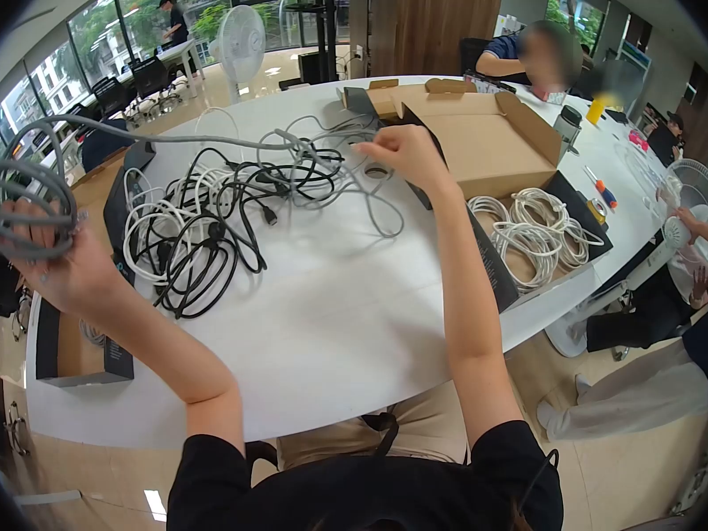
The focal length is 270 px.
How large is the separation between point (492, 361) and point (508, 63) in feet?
4.67

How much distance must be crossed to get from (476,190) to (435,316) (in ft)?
0.83

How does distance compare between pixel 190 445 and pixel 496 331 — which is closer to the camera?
pixel 190 445

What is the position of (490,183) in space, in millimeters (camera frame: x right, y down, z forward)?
(272, -163, 474)

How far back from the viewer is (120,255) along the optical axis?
38.4cm

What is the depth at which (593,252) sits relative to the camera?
1.396 feet

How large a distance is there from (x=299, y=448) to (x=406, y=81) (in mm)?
1160

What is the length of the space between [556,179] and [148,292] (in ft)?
3.15

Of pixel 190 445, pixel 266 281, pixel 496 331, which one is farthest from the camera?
pixel 266 281

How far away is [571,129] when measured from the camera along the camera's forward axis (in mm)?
460

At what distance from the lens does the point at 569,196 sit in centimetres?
51.1

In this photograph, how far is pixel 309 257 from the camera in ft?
1.50

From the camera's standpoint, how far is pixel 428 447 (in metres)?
0.45

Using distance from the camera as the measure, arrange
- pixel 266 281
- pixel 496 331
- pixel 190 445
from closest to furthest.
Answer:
pixel 190 445 → pixel 496 331 → pixel 266 281

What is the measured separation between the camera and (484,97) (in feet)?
1.91

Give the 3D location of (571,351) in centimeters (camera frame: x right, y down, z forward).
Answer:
(110.6, 43.8, 99.5)

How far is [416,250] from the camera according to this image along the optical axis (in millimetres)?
460

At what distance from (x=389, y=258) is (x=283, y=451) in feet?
1.53

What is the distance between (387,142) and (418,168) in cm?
6.2

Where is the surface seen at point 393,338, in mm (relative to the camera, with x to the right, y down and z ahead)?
(58, 107, 385)

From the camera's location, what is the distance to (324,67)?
189.8cm
